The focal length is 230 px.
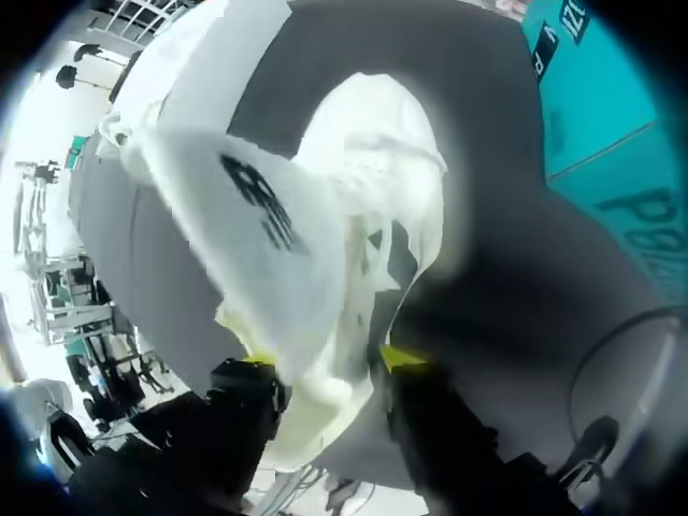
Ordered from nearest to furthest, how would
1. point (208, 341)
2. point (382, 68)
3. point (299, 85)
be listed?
point (382, 68) → point (299, 85) → point (208, 341)

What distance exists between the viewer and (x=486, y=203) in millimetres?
151

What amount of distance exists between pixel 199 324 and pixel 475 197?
1.129 feet

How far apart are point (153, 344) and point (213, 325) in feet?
0.81

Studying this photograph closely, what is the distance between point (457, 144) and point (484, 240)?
0.270 ft

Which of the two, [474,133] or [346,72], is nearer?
[474,133]

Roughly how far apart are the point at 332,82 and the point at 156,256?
13.92 inches

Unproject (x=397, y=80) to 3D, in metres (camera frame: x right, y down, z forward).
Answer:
(0.057, -0.169, 0.159)

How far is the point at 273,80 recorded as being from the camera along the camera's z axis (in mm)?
195

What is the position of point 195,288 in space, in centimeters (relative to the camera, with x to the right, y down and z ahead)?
(-18.5, 3.8, 25.3)

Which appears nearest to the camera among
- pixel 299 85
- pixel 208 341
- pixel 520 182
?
pixel 520 182

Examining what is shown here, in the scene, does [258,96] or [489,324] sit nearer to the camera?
[489,324]

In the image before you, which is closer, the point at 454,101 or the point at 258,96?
the point at 454,101

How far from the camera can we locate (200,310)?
0.25m

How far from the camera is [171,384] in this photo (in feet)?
5.29

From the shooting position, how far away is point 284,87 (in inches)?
7.57

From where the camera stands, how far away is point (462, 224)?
0.520ft

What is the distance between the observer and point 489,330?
15.6cm

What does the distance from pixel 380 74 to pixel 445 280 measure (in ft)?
0.66

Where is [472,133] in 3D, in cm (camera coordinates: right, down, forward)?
(11.6, -10.7, 14.6)

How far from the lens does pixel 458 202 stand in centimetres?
15.8

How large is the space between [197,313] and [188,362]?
4.34 inches

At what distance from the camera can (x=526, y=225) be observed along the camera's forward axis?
0.14 meters
